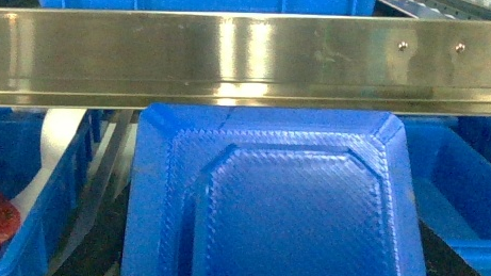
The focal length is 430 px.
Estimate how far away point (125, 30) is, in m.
0.34
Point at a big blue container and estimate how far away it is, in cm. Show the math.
Position in the image: (273, 224)
Endpoints: (128, 220), (415, 220)
Apparent span = 415 − 128 = 287 px
Real span ≈ 4.4 cm
Depth = focal length × real span / apparent span = 430 × 4.4 / 287 = 6.6 cm
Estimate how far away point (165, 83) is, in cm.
35.5
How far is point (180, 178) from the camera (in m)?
0.07
